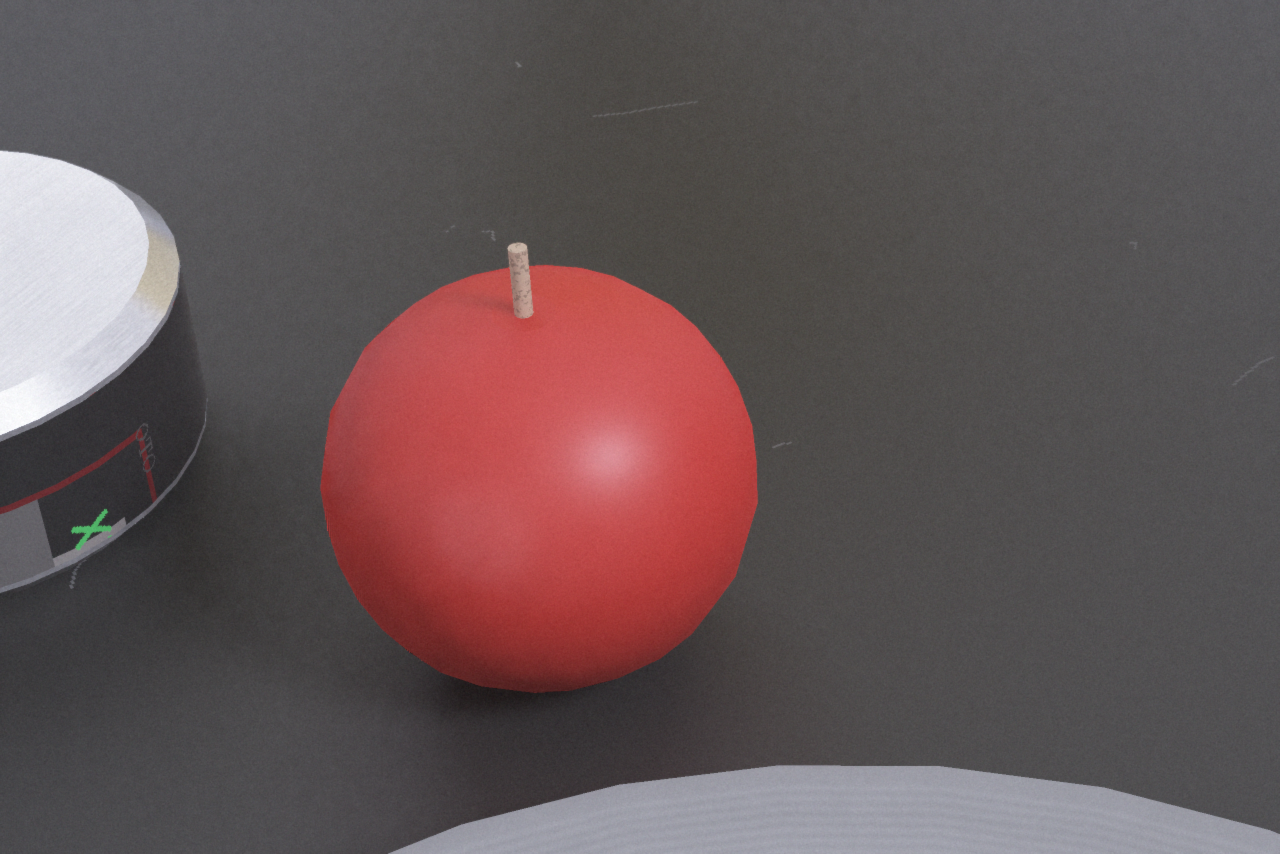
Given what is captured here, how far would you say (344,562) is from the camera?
0.320 meters

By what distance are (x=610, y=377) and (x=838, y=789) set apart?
6.0 centimetres

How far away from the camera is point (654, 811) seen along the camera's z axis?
0.288 metres

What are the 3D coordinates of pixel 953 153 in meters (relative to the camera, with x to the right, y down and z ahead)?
(0.059, -0.051, 0.446)

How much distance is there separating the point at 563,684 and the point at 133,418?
84 millimetres

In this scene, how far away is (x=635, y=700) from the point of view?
33.3cm

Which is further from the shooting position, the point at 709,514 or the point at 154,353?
the point at 154,353

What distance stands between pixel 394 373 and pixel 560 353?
0.022 meters

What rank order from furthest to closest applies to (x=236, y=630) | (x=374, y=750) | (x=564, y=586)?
1. (x=236, y=630)
2. (x=374, y=750)
3. (x=564, y=586)

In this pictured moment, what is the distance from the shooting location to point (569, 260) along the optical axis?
0.423m

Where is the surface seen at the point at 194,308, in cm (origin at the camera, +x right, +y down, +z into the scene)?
(-7.8, -2.1, 41.8)

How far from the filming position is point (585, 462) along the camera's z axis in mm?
301

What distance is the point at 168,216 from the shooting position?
0.443 meters

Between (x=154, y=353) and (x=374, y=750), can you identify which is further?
(x=154, y=353)

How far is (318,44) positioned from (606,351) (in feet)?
0.681

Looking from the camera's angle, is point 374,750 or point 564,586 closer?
point 564,586

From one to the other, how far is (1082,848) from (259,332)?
0.612 ft

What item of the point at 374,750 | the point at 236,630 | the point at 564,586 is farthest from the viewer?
the point at 236,630

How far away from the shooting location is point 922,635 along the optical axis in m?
0.341

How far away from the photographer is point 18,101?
0.481m

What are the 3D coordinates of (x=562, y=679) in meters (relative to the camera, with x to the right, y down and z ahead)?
(-0.010, 0.033, 0.316)

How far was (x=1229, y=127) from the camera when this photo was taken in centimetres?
44.8

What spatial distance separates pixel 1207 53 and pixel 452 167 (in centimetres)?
15.1
